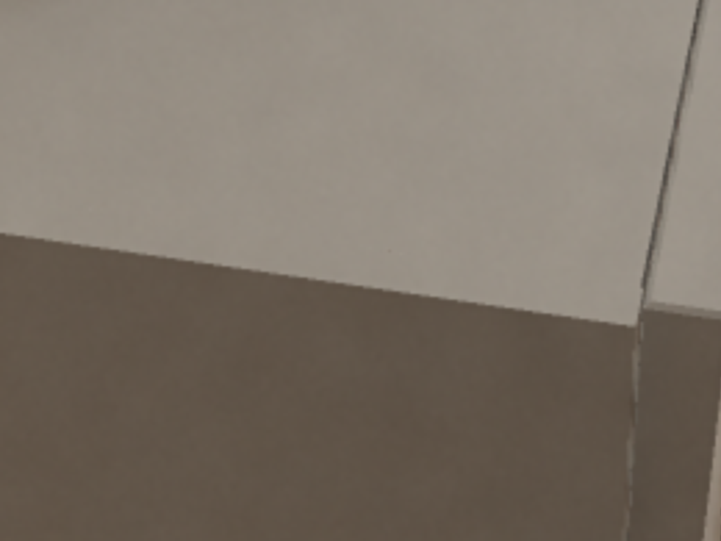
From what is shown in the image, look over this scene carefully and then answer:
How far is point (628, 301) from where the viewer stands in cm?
34.5

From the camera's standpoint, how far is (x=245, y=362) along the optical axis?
0.376 m

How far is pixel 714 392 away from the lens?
359 mm

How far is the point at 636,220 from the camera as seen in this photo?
0.356 m

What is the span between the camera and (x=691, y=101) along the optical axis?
0.372 m
